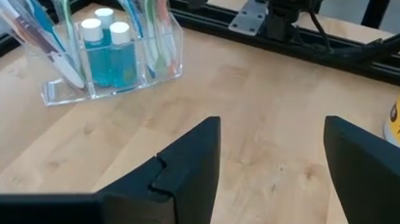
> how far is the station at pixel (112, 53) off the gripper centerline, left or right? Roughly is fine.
17 cm left
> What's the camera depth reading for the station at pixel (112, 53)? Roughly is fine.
39 cm
